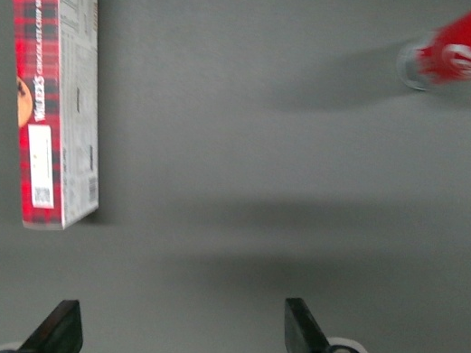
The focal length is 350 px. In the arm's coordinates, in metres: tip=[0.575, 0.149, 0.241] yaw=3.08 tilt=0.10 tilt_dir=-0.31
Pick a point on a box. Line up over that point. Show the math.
Box: pixel (57, 97)
Spot straight below the gripper: (214, 204)
Offset right in the picture ≈ -0.132 m
Offset up in the picture ≈ 0.112 m
Picture right, in the arm's axes = (cos(yaw), sin(yaw)) = (cos(3.08), sin(3.08)) = (-0.998, 0.062)
Picture up, in the arm's axes = (-sin(yaw), cos(yaw)) = (-0.062, -0.998)
Move = offset right × picture right + offset up × picture up = -0.132 × (-0.998, 0.062) + 0.112 × (-0.062, -0.998) = (0.125, -0.120) m
New position = tip + move = (0.575, 0.149) + (0.125, -0.120) = (0.700, 0.029) m
Distance to move = √(0.125² + (-0.120)²) = 0.173 m
Already lined up (within 0.02 m)? 0.173 ≥ 0.02, so no
